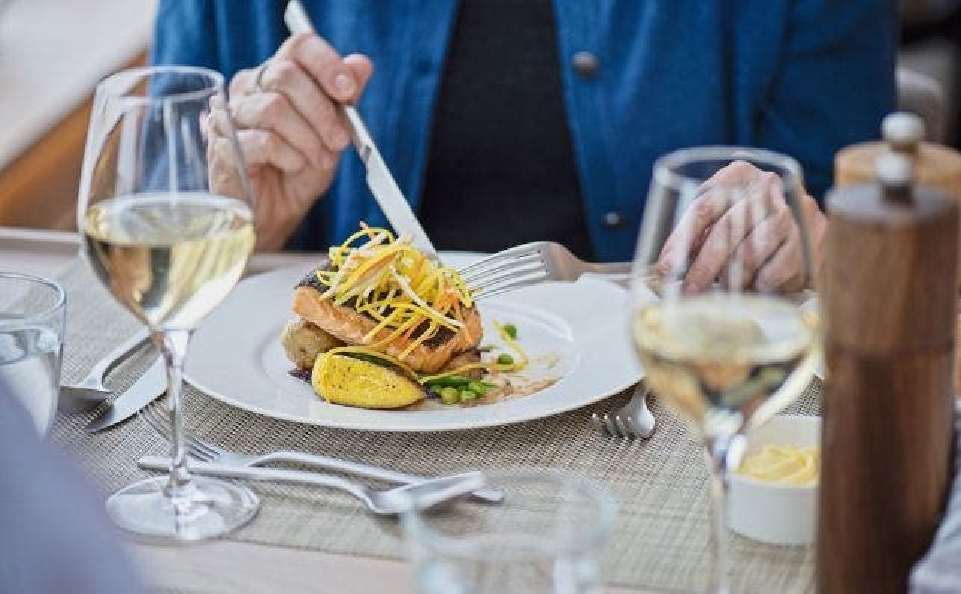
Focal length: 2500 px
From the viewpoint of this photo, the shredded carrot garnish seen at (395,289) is 1.344m away.
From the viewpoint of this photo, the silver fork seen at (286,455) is 1.253m away.
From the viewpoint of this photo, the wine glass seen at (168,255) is 1.180m away.
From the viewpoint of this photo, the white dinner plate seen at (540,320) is 1.455m away.
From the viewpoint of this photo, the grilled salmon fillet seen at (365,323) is 1.330m away.
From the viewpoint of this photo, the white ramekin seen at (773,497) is 1.160m away.
